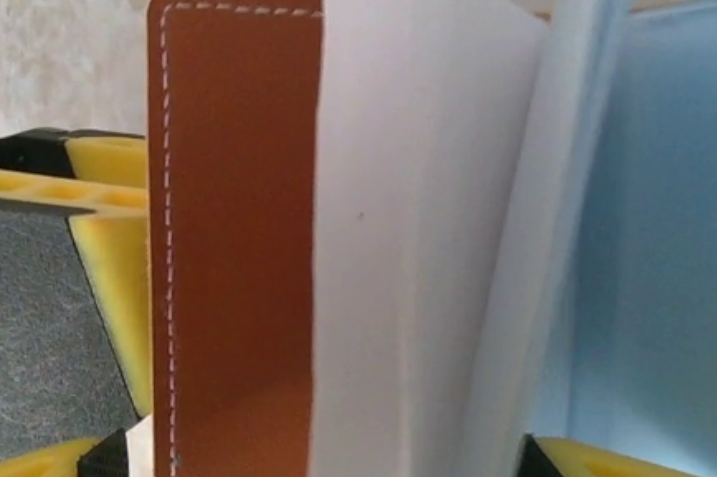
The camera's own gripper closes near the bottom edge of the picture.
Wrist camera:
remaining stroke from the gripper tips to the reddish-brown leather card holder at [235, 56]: 31 millimeters
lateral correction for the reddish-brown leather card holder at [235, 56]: Left
